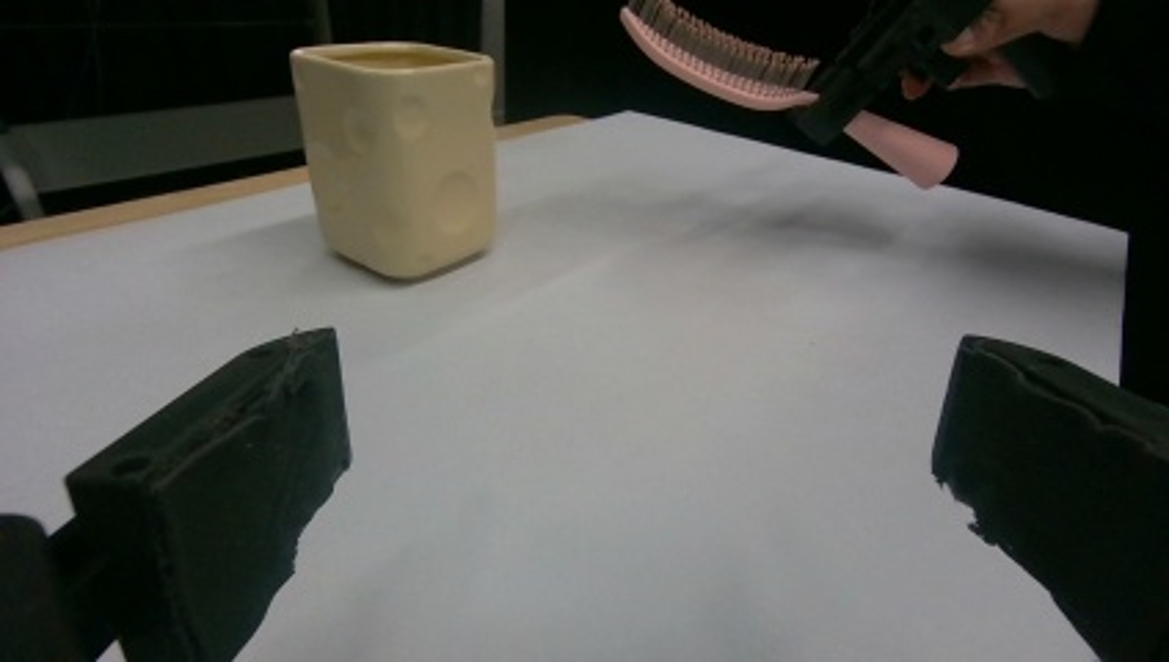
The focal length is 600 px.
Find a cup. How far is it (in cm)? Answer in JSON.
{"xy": [392, 95], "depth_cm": 27.1}
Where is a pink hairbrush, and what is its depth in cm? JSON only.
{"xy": [756, 75], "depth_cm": 35.7}
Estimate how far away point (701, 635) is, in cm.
16.9
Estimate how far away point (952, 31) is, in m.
0.311
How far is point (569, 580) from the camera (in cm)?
18.1
